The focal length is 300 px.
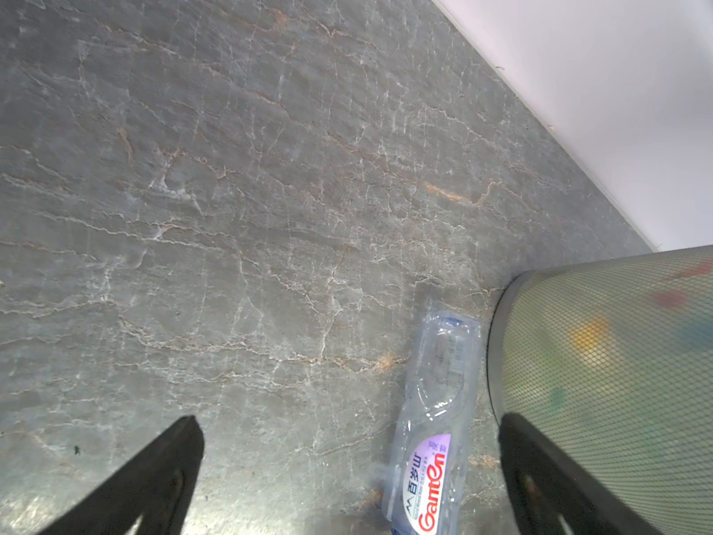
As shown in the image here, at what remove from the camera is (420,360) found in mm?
251

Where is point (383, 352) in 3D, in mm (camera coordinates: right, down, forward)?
(24, 70, 267)

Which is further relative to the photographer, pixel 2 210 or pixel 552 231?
pixel 552 231

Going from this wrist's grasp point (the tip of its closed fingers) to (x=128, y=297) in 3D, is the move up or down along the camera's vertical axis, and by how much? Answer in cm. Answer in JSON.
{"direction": "up", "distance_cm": 3.2}

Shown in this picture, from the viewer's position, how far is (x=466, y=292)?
323mm

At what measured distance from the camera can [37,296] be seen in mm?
158

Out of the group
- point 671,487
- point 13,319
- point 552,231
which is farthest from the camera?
point 552,231

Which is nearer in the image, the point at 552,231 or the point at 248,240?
the point at 248,240

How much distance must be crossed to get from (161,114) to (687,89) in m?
0.569

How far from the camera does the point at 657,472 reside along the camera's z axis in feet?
0.711

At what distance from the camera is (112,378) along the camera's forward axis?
0.171m

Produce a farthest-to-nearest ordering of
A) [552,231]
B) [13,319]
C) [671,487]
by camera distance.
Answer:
[552,231] > [671,487] > [13,319]

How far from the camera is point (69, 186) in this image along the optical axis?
16.8 centimetres

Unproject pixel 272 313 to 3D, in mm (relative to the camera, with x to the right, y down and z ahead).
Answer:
(-63, 32, 221)

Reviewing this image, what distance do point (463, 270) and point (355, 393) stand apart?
166 mm

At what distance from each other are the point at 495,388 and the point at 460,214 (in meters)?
0.175

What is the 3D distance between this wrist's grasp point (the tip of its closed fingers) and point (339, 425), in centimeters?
16.1

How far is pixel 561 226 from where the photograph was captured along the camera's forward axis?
1.405 feet

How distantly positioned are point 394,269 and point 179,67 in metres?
0.220

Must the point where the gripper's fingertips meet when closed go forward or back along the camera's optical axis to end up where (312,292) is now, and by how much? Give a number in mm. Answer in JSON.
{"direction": "forward", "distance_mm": 144}

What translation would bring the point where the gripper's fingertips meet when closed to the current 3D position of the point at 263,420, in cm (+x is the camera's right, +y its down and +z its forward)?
(-6.2, 5.2, 11.7)

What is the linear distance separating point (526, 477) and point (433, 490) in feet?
0.544

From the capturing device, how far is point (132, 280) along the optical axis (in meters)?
0.180

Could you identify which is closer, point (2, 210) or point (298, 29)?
point (2, 210)

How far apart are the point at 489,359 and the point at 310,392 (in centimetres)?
20.2

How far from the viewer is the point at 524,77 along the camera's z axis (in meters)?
0.409

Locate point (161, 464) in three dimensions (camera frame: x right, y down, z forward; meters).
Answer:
(-0.050, 0.047, 0.076)
